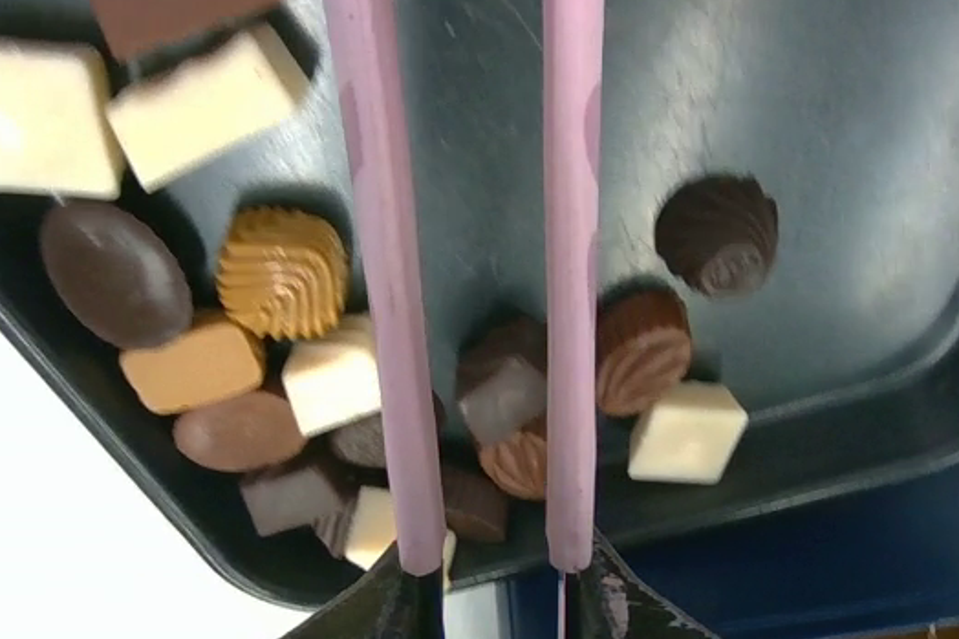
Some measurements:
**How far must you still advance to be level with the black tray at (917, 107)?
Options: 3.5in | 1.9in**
3.5in

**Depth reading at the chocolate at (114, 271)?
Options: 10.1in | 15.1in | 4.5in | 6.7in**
6.7in

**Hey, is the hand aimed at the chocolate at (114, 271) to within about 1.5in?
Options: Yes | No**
No

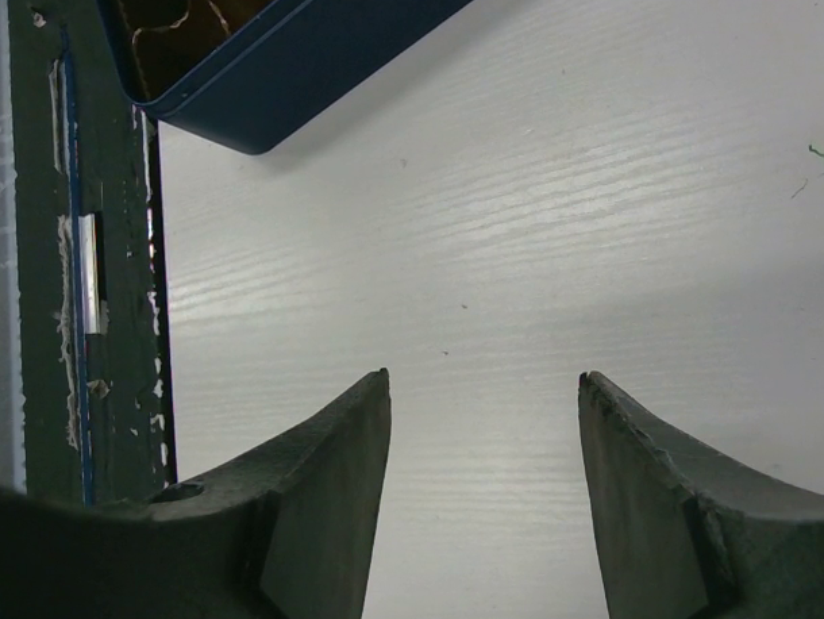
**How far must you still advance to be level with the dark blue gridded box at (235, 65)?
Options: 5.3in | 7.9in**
5.3in

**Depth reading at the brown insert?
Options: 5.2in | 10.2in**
10.2in

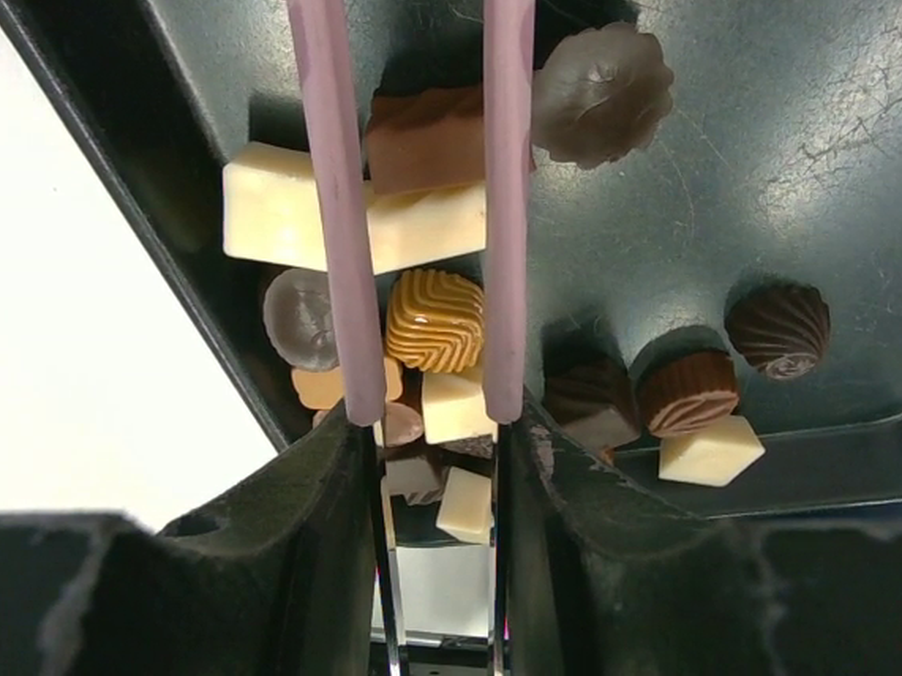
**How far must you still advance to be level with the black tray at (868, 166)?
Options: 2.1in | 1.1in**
2.1in

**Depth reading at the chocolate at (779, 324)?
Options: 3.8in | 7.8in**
7.8in

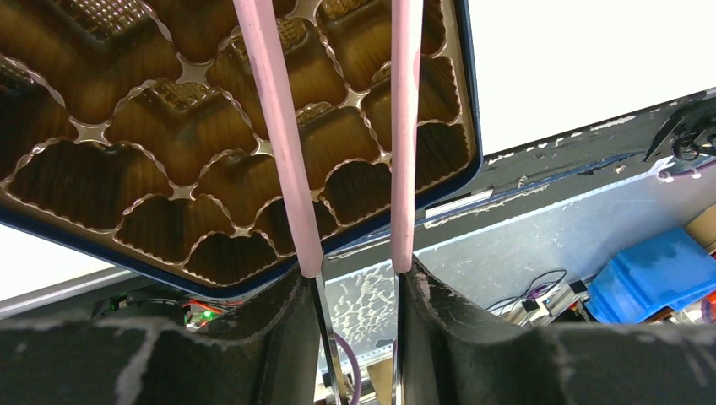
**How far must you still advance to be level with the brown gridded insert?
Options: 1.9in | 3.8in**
1.9in

